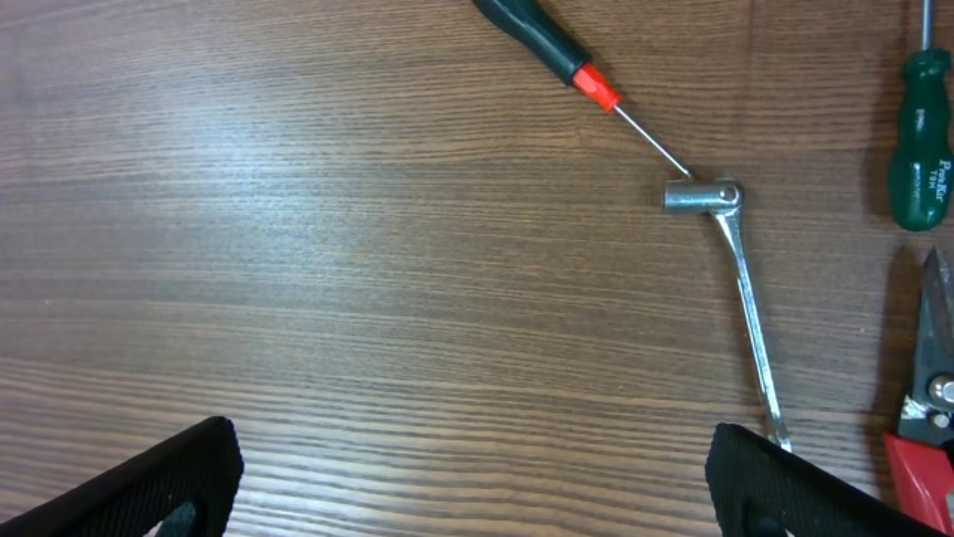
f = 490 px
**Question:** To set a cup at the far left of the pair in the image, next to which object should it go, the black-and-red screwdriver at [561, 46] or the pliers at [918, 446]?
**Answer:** the black-and-red screwdriver

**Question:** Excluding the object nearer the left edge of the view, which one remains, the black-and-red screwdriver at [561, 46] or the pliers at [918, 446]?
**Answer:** the pliers

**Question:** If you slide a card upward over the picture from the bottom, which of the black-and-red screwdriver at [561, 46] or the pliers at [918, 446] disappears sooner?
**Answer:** the pliers

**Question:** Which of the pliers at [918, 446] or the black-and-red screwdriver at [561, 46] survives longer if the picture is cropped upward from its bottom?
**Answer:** the black-and-red screwdriver

